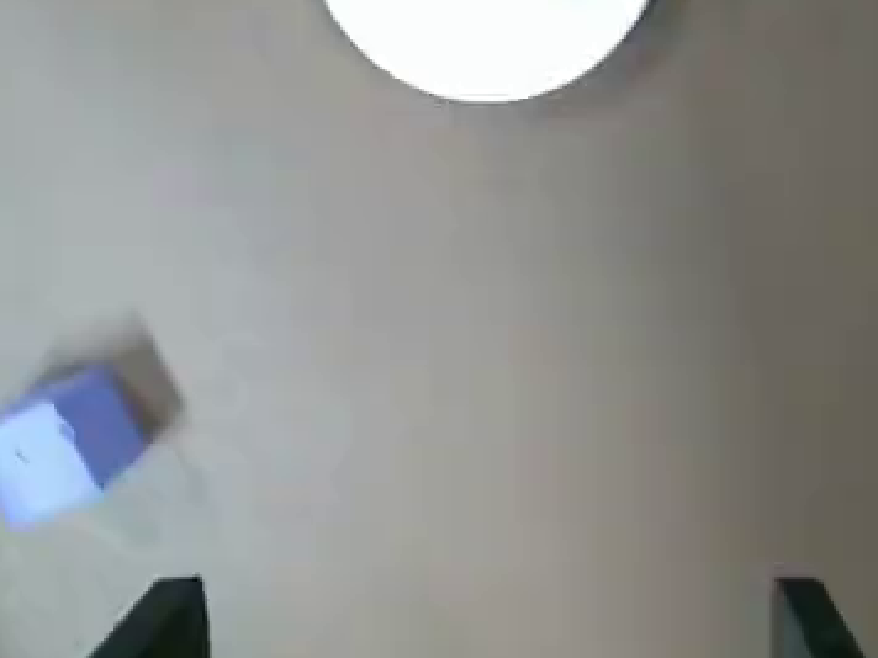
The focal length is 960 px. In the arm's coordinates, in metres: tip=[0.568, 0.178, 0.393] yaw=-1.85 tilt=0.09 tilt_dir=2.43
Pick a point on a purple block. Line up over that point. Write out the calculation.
Purple block: at (55, 447)
Where the gripper would land: (562, 213)
Gap right in the picture ≈ -0.276 m
Gap up in the picture ≈ -0.119 m
Picture right, in the arm's axes = (cos(yaw), sin(yaw)) = (cos(-1.85), sin(-1.85)) = (-0.276, -0.961)
Picture up, in the arm's axes = (-sin(yaw), cos(yaw)) = (0.961, -0.276)
Move = gap right × picture right + gap up × picture up = -0.276 × (-0.276, -0.961) + (-0.119) × (0.961, -0.276) = (-0.038, 0.298) m
Goal = tip + move = (0.568, 0.178) + (-0.038, 0.298) = (0.530, 0.476) m
Length of the move = √((-0.038)² + 0.298²) = 0.300 m
Already lined up (within 0.02 m)? 0.300 ≥ 0.02, so no
